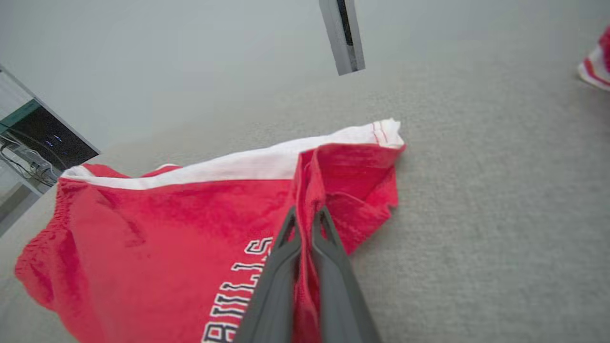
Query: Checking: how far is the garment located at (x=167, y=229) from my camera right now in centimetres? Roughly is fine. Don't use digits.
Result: Seventeen centimetres.
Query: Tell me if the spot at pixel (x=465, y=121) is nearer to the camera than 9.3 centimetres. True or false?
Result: False.
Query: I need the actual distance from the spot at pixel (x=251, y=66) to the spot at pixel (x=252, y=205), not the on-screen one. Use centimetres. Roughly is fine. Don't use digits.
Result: Fifty-six centimetres.
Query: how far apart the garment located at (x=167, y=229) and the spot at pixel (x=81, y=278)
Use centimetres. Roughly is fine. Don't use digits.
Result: Seven centimetres.
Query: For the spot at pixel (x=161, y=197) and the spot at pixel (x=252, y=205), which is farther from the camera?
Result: The spot at pixel (x=161, y=197).
